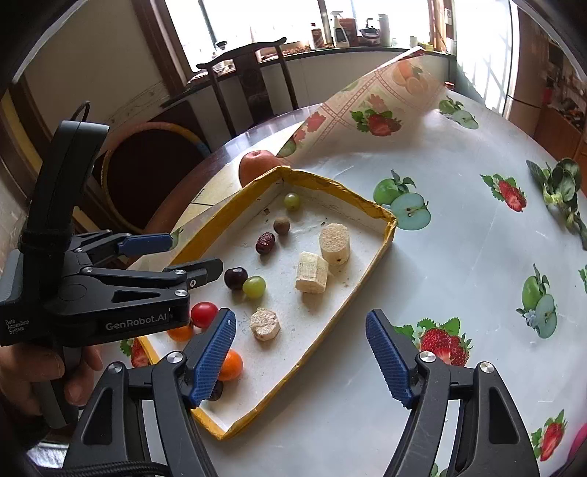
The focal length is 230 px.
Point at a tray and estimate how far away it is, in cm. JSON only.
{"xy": [229, 236], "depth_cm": 30.0}
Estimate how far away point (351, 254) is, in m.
0.259
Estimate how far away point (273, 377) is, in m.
0.197
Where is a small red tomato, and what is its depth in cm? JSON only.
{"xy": [202, 313], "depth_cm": 22.4}
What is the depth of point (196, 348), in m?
0.078
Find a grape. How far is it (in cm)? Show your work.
Position in the image: (253, 287)
Opposite edges: (246, 295), (263, 279)
Span in the image = sqrt((263 - 246)^2 + (295 - 279)^2) = 23 px
Actual span: about 2.6 cm
Distance = focal length * actual span / span in the image = 230 * 2.6 / 23 = 26.0 cm
